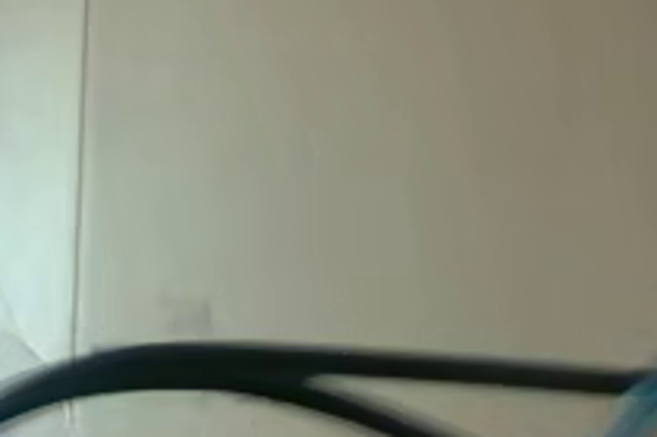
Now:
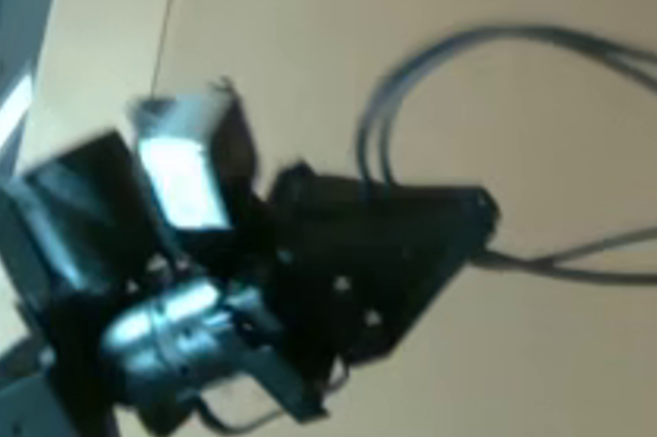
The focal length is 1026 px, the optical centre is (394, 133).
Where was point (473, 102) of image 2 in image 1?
[417, 66]
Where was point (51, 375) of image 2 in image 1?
moved
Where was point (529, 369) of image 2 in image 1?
[512, 338]
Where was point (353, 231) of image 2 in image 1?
moved
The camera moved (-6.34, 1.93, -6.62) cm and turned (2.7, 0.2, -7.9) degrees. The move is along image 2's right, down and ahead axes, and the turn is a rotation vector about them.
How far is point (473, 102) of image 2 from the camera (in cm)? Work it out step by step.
Match in image 1: (417, 66)
Lens distortion: small
With the camera's turn undone = (417, 66) rotated by (-2.7, -0.2, 7.9) degrees = (419, 118)
Disparity in x = 419 - 473 = -54 px
Pixels from centre = 419 - 394 = 25 px
Depth = (focal length * move right - pixels from centre * move ahead) / disparity = (1026 * (-6.34) - 25 * (-6.62)) / (-54) = (-6504.84 - (-165.5)) / (-54) = -6339.34 / (-54) = 117.4 cm
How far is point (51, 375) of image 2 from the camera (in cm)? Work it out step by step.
Match in image 1: it moved, so can't triangulate
Depth ~ 43.5 cm
